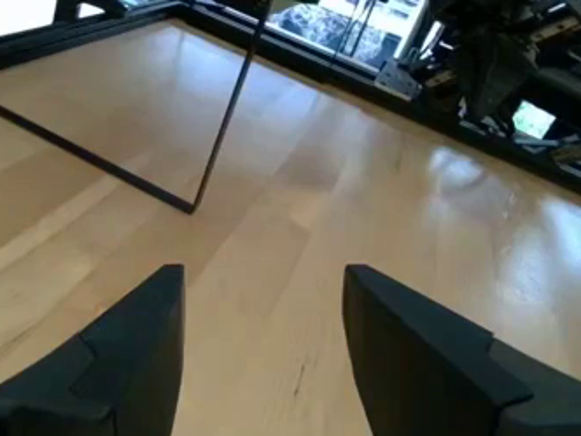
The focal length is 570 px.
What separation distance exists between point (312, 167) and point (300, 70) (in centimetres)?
26.4

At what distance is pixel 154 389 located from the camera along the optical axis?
0.243 feet

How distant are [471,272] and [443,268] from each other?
0.03 m

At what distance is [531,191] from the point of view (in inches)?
26.18

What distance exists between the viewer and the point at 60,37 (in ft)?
1.71

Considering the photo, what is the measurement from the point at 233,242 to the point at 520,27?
38.9 cm

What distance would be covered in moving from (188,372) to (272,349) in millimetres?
52

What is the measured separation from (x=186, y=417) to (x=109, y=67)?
38.2 centimetres

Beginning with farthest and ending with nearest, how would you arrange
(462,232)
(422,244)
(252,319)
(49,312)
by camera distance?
(462,232) → (422,244) → (252,319) → (49,312)

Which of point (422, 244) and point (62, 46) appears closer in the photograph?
point (422, 244)

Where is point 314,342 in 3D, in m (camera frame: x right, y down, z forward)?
(0.011, 0.068, 0.323)

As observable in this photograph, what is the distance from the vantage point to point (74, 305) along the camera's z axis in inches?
10.70

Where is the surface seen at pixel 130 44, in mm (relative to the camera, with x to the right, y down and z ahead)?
(-175, -189, 590)

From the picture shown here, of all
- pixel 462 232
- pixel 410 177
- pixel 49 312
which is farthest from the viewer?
pixel 410 177

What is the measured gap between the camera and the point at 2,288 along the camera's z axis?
0.854ft

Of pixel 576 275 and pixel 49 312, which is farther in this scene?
pixel 576 275

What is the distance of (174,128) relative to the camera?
0.47 metres

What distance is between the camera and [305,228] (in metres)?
0.42

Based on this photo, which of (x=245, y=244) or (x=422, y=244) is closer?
(x=245, y=244)

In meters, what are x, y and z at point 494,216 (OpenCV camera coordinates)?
(0.190, -0.003, 0.569)

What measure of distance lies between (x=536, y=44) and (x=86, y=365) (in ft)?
2.00

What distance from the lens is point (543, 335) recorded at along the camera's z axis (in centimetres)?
42.5

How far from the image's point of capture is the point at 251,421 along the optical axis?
0.26m
